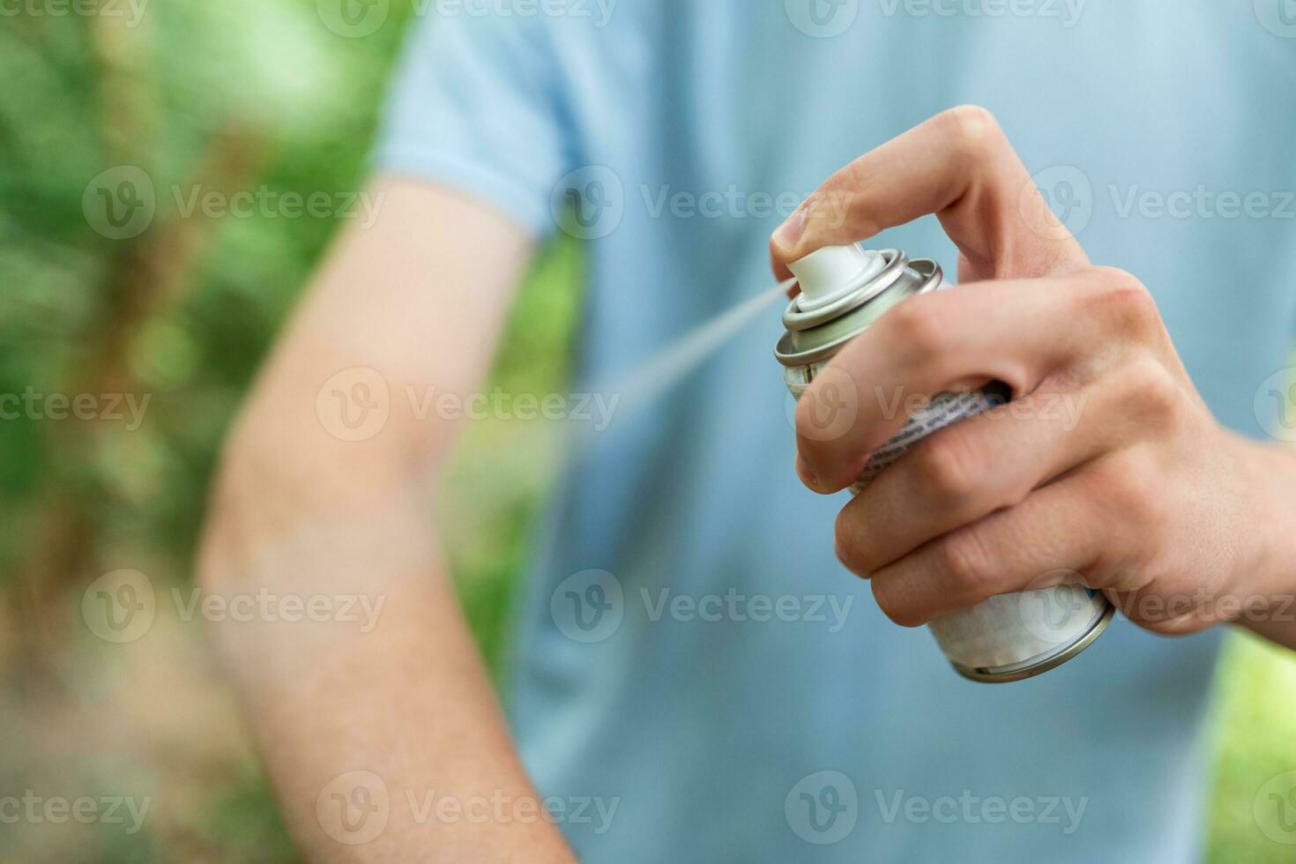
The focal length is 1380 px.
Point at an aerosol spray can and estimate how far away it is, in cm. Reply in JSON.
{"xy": [810, 350], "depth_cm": 38.8}
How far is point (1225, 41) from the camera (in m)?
0.549
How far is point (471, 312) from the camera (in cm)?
55.7
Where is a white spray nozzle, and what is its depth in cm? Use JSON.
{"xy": [833, 273], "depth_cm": 38.8}
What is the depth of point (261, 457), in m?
0.528
